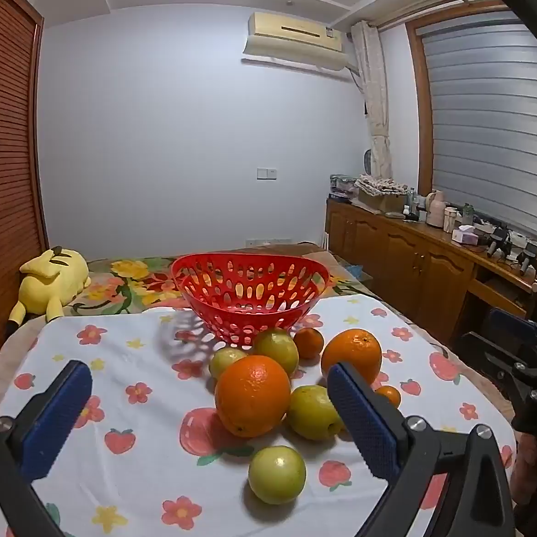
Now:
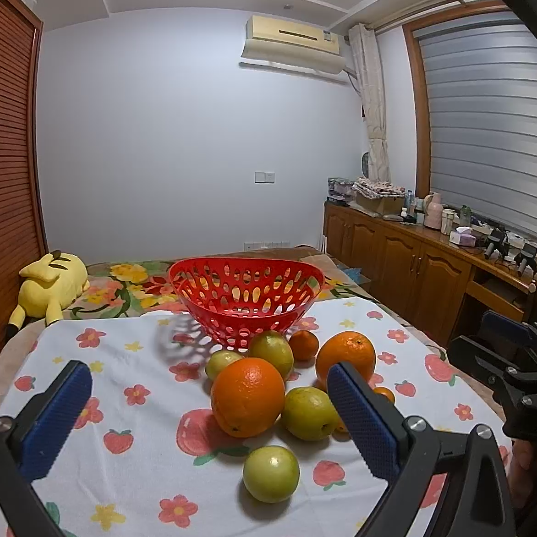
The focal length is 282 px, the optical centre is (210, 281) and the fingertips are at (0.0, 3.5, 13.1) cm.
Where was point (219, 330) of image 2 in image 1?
[223, 327]
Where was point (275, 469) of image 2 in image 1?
[281, 470]
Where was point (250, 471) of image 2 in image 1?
[255, 472]
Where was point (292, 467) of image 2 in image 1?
[298, 468]
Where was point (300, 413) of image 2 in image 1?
[306, 412]
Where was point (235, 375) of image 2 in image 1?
[240, 374]
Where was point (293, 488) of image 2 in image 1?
[300, 489]
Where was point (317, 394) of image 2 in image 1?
[323, 392]
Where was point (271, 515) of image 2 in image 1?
[277, 516]
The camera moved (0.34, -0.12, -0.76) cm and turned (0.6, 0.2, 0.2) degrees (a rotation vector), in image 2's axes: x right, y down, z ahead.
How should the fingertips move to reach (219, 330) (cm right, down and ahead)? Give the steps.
Match in image 1: (223, 327)
Lens distortion: small
Corrected for the turn = (223, 327) rotated by (-0.6, -0.2, -0.2) degrees = (222, 330)
Shift in x = 222 - 219 = 3 px, too small to triangulate
Estimated depth ≈ 38.3 cm
Right of the camera = (x - centre x) · depth / focal length = (219 - 210) · 38.3 / 282 = 1.2 cm
Down from the camera = (y - centre y) · depth / focal length = (330 - 281) · 38.3 / 282 = 6.7 cm
Offset = (right, down, depth) - fingertips = (1.2, 6.7, 38.3) - (0.0, 3.5, 13.1) = (1.2, 3.2, 25.2) cm
Is that point where the fingertips would close? no
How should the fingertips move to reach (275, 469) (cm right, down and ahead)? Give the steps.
Match in image 1: (281, 470)
Lens distortion: too large to triangulate
Estimated depth ≈ 18.9 cm
Right of the camera ≈ 5.3 cm
Down from the camera ≈ 15.4 cm
Offset = (right, down, depth) - fingertips = (5.3, 15.4, 18.9) - (0.0, 3.5, 13.1) = (5.3, 11.9, 5.8) cm
Is that point where the fingertips would close? no
